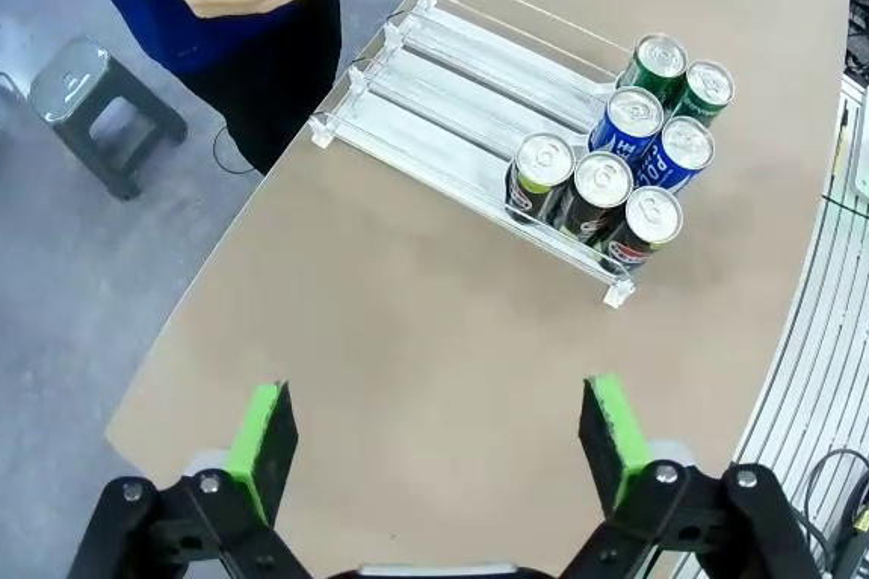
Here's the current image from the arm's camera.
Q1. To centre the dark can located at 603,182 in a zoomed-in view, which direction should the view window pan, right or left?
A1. right

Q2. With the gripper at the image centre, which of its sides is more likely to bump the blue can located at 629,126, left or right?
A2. right

